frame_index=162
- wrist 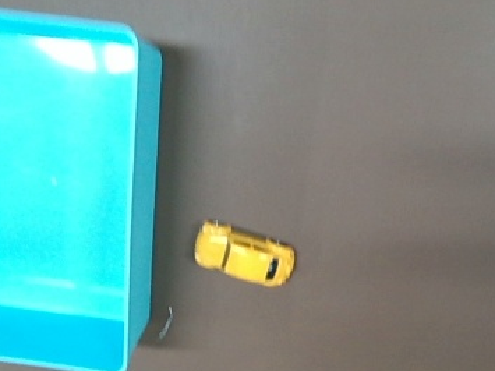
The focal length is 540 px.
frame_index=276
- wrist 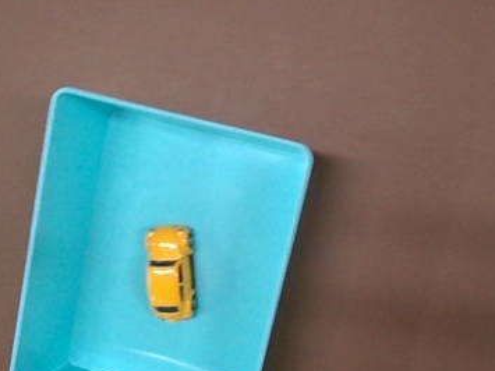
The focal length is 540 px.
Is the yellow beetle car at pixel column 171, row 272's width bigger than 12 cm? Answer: No.
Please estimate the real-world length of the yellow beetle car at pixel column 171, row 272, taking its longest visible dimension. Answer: Approx. 10.3 cm.
